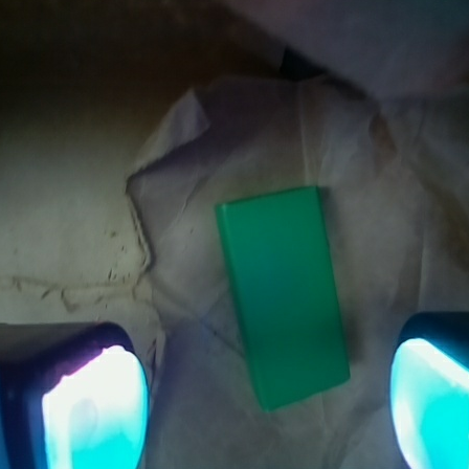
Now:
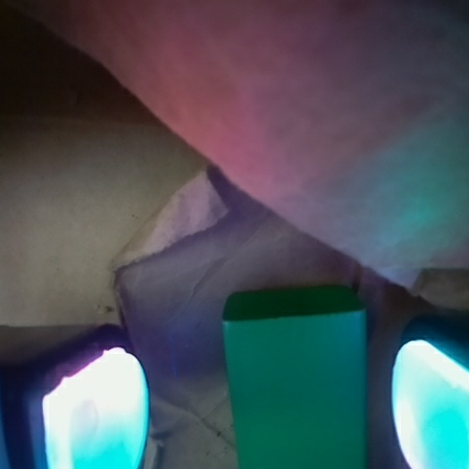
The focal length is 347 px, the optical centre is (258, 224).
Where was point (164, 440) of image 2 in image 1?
[170, 338]
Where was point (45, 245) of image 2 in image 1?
[59, 181]
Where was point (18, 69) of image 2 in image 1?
[28, 45]
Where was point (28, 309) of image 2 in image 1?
[47, 235]
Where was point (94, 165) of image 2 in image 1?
[96, 116]
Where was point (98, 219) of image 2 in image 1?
[102, 158]
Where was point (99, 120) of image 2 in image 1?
[98, 81]
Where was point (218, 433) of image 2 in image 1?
[215, 329]
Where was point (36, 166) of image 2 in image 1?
[48, 119]
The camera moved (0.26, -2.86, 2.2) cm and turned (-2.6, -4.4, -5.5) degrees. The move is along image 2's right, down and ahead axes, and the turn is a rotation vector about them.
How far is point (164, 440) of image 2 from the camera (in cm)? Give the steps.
Match in image 1: (170, 338)
Lens distortion: too large to triangulate
Estimated depth ~ 8.8 cm
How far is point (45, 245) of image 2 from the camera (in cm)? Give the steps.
Match in image 1: (59, 181)
Lens distortion: too large to triangulate
Estimated depth ~ 8.5 cm
